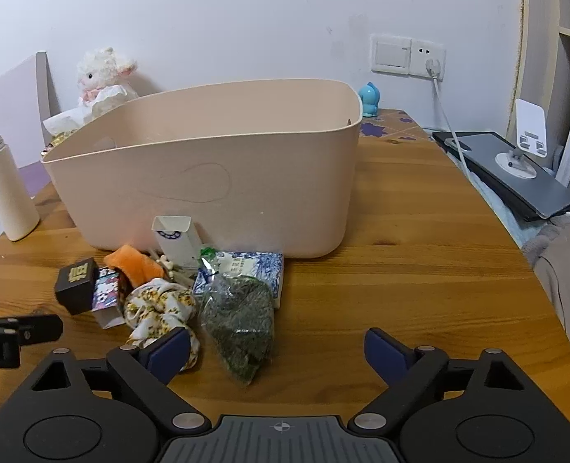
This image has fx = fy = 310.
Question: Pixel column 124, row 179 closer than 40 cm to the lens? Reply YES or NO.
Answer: YES

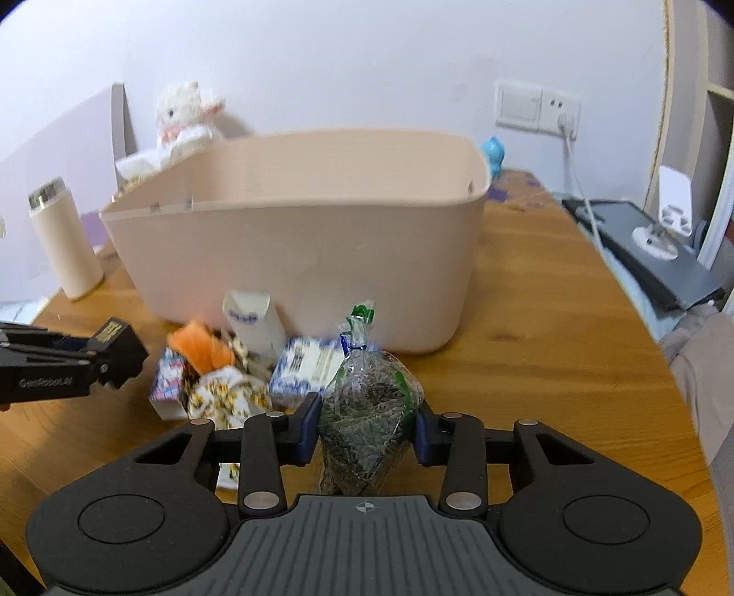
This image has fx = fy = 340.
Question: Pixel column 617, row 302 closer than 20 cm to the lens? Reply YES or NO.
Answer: NO

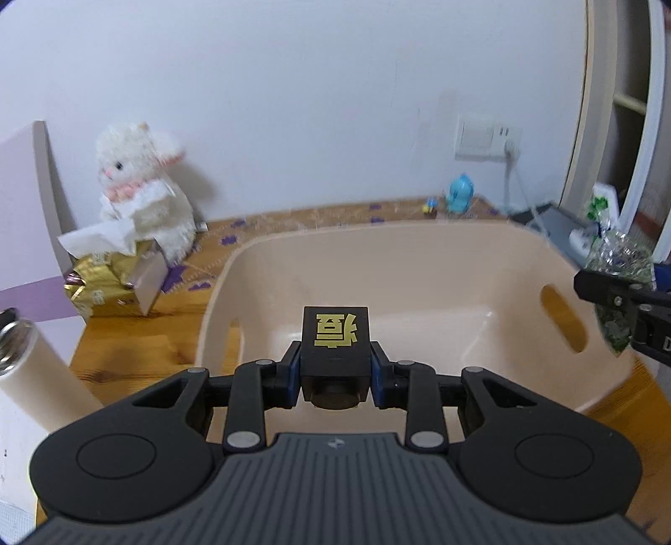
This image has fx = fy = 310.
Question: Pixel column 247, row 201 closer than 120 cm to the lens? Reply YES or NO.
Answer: YES

